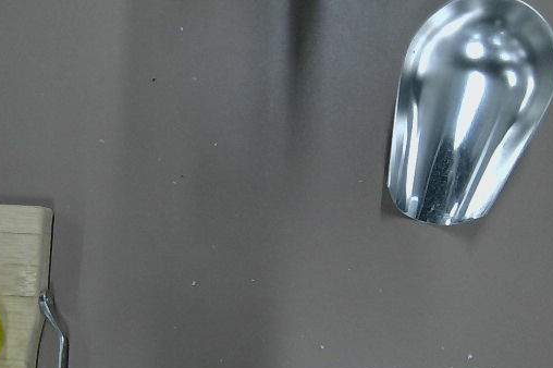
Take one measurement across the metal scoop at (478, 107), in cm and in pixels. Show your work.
Actual span ≈ 9.6 cm
Endpoints: (403, 68), (531, 135)
Span in the image = √((531 - 403)² + (135 - 68)²) = 144 px
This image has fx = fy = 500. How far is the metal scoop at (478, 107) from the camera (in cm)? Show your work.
Distance = focal length · actual span / span in the image = 500 · 9.6 / 144 = 33.3 cm
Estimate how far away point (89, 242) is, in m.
0.374
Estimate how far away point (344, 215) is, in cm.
36.3
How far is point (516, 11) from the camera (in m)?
0.319
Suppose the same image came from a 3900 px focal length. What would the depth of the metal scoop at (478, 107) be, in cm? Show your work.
Distance = focal length · actual span / span in the image = 3900 · 9.6 / 144 = 260.0 cm
